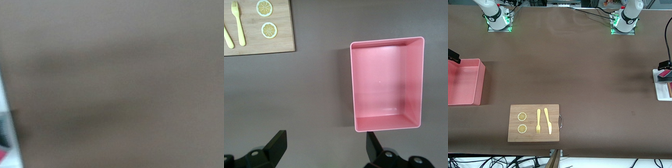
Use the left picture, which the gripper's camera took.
Input: Estimate how far from the lens the surface at (25, 30) is.
A: 42.7 centimeters
B: 26.4 centimeters
Output: A
Input: Give me the depth of the surface at (76, 137).
A: 47.8 centimeters
B: 72.8 centimeters
C: 168.8 centimeters
D: 110.9 centimeters
Output: A
Input: i need the depth for the surface at (211, 83)
A: 74.8 centimeters
B: 47.1 centimeters
Output: B
